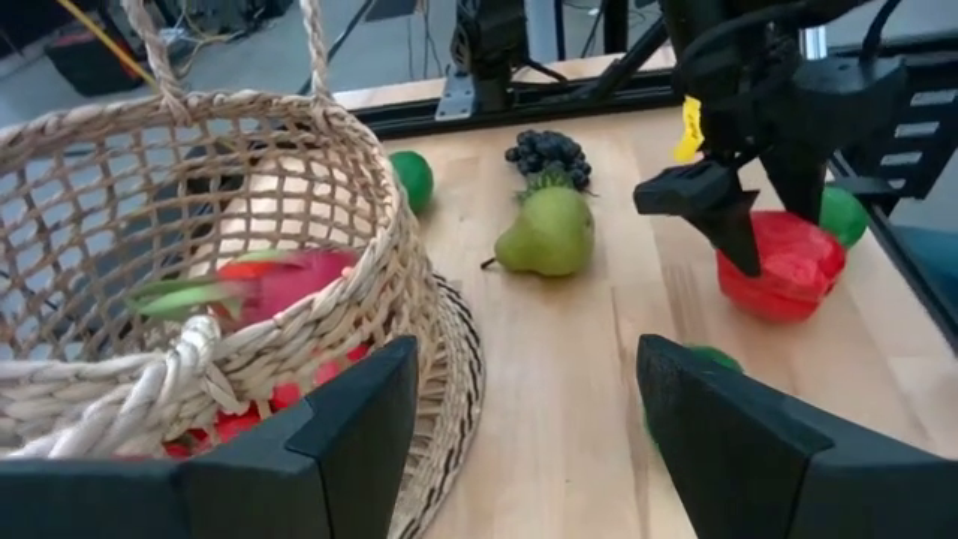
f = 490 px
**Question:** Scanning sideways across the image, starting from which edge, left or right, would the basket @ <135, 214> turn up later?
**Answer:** right

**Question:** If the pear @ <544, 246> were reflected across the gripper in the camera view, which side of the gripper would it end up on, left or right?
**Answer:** left

